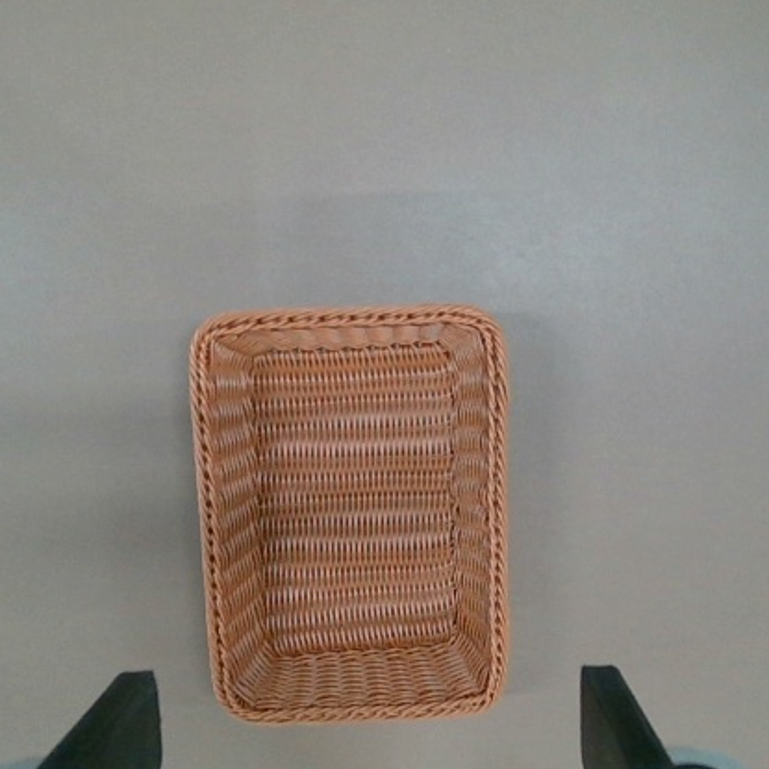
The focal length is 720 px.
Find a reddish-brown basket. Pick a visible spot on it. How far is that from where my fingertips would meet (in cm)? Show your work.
Where the fingertips would meet: pixel (370, 681), depth ≈ 16.4 cm
Reddish-brown basket: pixel (349, 425), depth ≈ 61.7 cm
Ahead = object depth − fingertip depth = 61.7 − 16.4 = 45.3 cm
Right of the fingertips ≈ -4.8 cm
Down from the fingertips ≈ -5.5 cm
Total distance = √(ahead² + right² + down²) = √(45.3² + (-4.8)² + (-5.5)²) = 45.9 cm
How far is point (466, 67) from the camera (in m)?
0.577
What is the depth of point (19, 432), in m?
0.616
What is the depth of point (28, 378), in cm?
61.0
